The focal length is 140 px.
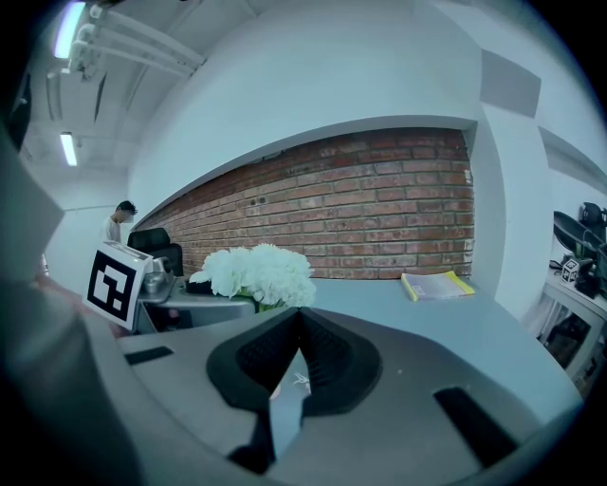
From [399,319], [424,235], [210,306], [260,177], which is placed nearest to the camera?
[210,306]

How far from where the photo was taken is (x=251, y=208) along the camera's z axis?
818 millimetres

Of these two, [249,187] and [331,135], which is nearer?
[331,135]

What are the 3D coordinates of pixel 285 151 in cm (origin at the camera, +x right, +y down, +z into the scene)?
(-8.2, -45.7, 68.1)

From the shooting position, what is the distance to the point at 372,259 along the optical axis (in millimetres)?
612

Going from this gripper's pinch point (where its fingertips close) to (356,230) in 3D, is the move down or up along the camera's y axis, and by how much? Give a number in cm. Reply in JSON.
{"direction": "up", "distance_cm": 9.1}

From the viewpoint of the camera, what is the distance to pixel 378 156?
0.53 m

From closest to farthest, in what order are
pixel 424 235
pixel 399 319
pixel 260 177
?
pixel 399 319
pixel 424 235
pixel 260 177

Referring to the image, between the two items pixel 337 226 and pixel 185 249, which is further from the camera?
pixel 185 249

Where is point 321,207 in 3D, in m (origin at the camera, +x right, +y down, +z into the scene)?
(0.092, -0.148, 0.665)

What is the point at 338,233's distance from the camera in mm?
655

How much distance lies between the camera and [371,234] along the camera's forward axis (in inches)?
23.56

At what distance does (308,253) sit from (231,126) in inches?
32.38

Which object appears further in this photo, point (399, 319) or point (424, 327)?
point (399, 319)

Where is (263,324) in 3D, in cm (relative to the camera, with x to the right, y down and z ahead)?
(-2.3, 5.2, 7.8)

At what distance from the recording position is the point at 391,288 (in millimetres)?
519

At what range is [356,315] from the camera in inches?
15.89

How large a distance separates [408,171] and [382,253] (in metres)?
0.38

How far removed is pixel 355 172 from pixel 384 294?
0.52 meters

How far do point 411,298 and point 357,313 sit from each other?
0.702ft

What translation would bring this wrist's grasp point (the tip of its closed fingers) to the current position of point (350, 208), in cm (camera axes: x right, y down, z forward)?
(22.5, -18.9, 50.9)

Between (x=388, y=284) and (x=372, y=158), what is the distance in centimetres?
55.4

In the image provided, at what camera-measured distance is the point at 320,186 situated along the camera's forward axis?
25.61 inches

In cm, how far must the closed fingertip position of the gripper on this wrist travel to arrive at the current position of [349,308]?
42.0

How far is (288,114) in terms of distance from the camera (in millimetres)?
508

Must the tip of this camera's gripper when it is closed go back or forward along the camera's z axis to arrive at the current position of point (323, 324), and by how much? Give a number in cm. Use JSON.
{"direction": "back", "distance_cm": 2.5}

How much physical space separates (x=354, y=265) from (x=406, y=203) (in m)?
0.36
